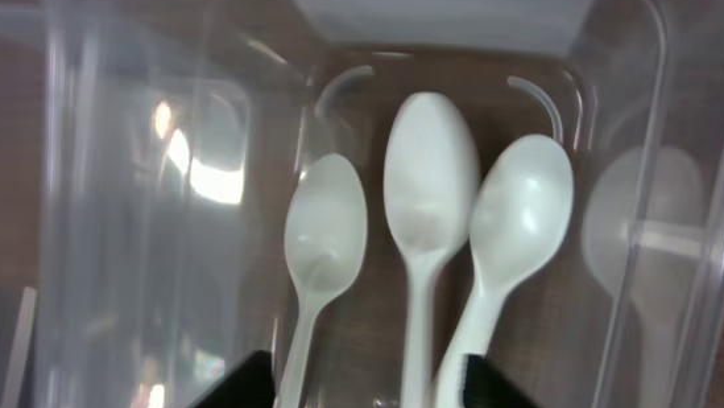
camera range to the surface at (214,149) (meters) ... 0.209
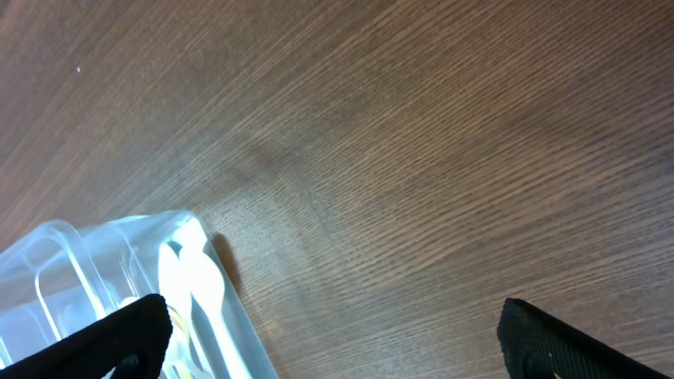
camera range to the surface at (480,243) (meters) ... 0.194
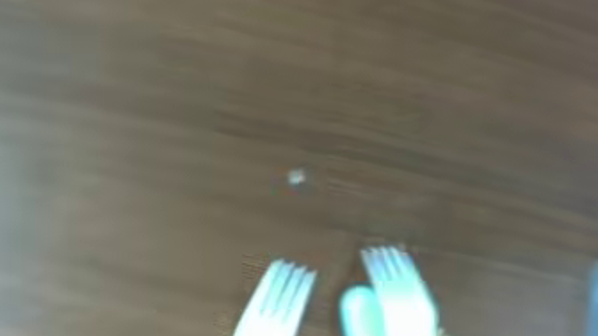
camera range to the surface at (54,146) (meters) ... 0.290
